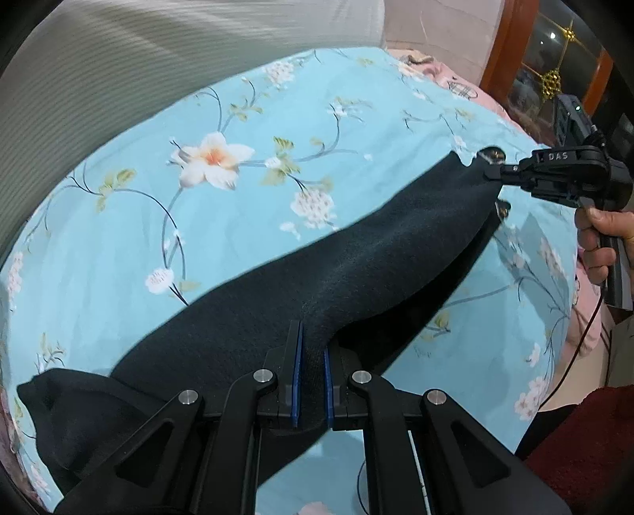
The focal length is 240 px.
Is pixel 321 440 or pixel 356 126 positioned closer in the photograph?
pixel 321 440

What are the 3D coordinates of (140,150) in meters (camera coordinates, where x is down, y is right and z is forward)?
(-0.172, -0.259, 0.266)

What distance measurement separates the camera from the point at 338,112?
351 millimetres

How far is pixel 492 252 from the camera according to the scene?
0.248m

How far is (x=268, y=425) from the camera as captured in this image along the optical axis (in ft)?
0.217

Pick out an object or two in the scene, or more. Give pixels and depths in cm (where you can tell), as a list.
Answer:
- light blue flowered bedsheet [198,222]: 25.6 cm
- wooden cabinet [555,60]
- thin cable [578,350]

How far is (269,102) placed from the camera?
1.146ft

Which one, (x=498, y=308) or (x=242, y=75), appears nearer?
(x=498, y=308)

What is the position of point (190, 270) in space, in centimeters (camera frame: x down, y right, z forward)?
(0.6, -12.6, 22.7)

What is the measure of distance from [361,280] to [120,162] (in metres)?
0.370

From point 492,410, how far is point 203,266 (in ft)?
1.123

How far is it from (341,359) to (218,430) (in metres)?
0.057

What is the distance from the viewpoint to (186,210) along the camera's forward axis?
0.262m

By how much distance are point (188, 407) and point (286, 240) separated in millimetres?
206

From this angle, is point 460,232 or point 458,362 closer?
point 460,232

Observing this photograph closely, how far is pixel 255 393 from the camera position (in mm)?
71

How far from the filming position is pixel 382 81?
419 mm

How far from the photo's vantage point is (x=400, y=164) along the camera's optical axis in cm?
30.9
